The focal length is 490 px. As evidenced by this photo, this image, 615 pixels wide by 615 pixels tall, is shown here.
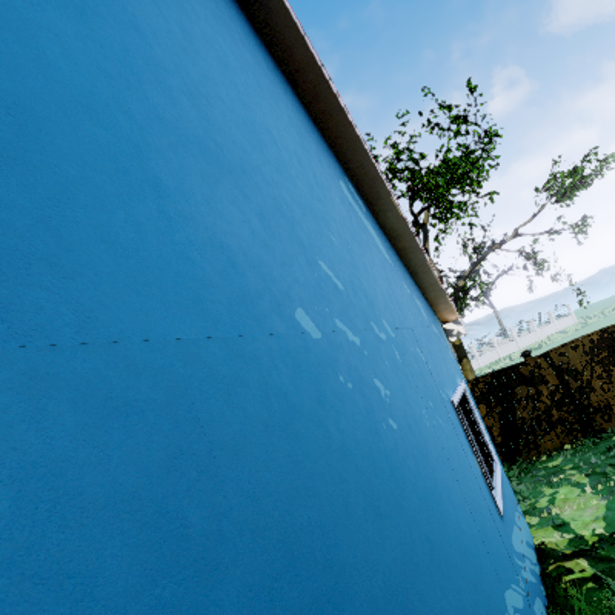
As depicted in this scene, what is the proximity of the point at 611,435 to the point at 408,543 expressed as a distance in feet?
35.3

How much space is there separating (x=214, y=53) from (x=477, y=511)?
12.9ft

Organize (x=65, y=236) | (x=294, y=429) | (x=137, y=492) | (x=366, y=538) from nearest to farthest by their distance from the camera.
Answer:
(x=137, y=492)
(x=65, y=236)
(x=294, y=429)
(x=366, y=538)

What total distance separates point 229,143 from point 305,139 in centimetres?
183

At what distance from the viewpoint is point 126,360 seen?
117 centimetres

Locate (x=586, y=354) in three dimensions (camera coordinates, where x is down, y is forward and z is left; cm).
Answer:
(115, 1129, -676)

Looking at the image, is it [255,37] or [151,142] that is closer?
[151,142]

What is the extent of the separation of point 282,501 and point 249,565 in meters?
0.27

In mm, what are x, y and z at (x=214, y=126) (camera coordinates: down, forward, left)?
(-807, 2382, 409)

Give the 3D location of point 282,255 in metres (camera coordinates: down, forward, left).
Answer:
(-0.24, 2.43, 0.11)

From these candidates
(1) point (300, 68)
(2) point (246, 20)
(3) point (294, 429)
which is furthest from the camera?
(1) point (300, 68)

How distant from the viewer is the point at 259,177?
264cm

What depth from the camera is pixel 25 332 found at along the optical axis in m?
0.97

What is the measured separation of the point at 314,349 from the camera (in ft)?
7.45

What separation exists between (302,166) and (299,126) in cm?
68

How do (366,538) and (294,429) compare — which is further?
(366,538)

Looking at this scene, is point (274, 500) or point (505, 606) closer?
point (274, 500)

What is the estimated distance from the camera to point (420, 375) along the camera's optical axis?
14.3ft

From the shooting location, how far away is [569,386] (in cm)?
1141

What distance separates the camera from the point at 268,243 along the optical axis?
2338 mm

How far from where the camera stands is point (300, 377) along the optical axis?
200 cm

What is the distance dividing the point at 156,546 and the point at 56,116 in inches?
42.9

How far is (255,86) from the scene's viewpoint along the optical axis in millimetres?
3421
